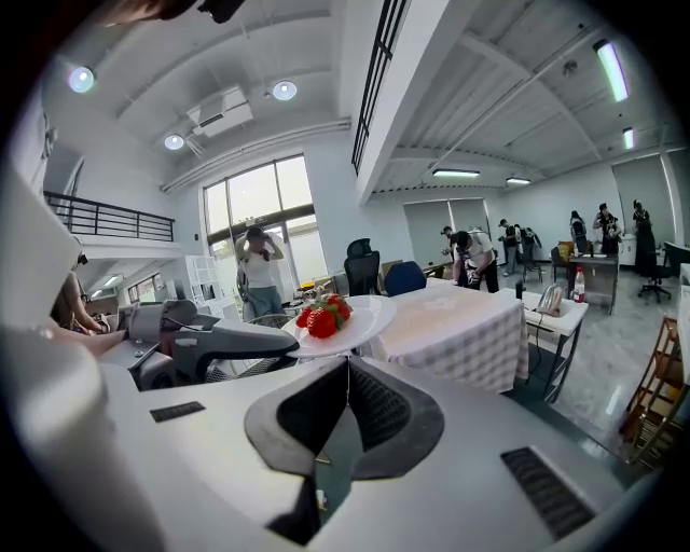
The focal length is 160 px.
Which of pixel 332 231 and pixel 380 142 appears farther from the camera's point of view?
pixel 332 231

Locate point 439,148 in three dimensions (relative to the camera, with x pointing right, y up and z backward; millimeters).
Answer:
(1647, 2302, -2239)

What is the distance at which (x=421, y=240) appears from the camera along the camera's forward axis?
4481 mm

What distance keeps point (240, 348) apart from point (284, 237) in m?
4.731

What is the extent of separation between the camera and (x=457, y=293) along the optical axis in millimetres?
818

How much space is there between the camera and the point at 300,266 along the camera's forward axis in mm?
4510

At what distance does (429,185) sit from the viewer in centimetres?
423.4

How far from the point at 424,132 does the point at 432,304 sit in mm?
2653

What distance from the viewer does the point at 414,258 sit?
14.717 feet

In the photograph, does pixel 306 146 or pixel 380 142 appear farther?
pixel 306 146

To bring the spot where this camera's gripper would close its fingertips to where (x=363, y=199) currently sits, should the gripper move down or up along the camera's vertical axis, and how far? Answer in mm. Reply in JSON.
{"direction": "up", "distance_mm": 1981}

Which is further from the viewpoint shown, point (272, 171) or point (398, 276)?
point (272, 171)

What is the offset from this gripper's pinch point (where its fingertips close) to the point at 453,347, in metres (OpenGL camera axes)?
(0.353, -0.180, -0.347)

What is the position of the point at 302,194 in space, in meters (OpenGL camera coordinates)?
(-1.302, 2.373, -4.333)

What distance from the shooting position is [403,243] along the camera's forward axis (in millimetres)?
4390

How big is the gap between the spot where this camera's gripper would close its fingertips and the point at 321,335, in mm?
63

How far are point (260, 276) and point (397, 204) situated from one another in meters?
4.143

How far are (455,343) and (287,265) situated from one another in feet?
13.385

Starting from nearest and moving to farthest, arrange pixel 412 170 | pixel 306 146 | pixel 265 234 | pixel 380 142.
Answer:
pixel 265 234 → pixel 380 142 → pixel 412 170 → pixel 306 146

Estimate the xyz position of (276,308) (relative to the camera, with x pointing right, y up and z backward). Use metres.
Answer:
(-0.728, -0.334, -1.578)

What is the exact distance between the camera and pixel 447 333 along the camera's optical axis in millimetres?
479

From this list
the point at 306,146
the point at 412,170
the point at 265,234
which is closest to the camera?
the point at 265,234

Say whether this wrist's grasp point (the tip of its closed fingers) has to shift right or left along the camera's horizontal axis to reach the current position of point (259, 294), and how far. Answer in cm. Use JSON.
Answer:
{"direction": "left", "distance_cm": 87.9}

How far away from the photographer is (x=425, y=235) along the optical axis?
448.5 cm

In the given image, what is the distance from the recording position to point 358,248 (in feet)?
5.220

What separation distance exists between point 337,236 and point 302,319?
4.184 meters

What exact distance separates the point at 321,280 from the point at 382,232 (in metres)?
2.084
